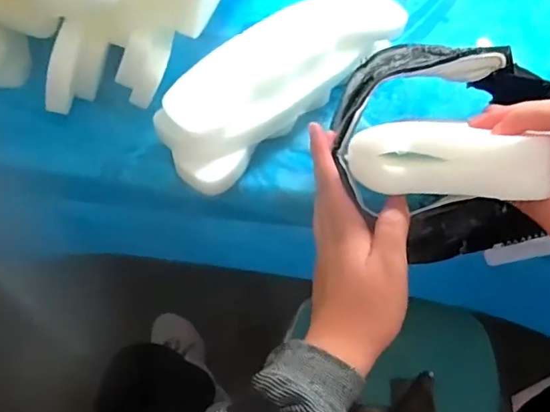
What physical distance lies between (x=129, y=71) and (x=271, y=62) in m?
0.130

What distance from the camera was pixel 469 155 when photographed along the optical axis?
326 mm

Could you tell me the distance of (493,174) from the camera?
1.056ft

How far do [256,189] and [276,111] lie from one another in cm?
7.3

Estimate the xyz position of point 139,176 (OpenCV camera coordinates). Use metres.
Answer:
(-0.125, -0.027, 0.492)

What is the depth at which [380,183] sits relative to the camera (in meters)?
0.351

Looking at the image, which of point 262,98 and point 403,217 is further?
point 262,98

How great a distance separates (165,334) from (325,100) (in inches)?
31.03

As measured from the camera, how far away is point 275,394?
32.9 centimetres

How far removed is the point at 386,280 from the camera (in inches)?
13.48

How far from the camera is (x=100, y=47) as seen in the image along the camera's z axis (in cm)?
49.1

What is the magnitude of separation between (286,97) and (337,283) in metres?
0.203

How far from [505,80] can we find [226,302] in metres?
0.938

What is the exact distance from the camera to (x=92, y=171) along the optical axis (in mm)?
496

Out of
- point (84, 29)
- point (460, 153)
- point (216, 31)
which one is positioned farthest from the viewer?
point (216, 31)

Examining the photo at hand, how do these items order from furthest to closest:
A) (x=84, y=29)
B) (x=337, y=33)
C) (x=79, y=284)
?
(x=79, y=284) → (x=337, y=33) → (x=84, y=29)

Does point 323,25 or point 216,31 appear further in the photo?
point 216,31

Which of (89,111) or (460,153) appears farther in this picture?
(89,111)

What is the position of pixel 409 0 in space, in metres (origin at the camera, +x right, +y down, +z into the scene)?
(0.162, -0.248, 0.639)

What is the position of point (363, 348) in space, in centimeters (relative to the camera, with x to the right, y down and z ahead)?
(5.7, 9.2, 34.5)

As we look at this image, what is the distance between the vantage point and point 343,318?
352 millimetres

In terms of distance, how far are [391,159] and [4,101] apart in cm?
39.0

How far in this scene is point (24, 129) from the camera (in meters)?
0.526
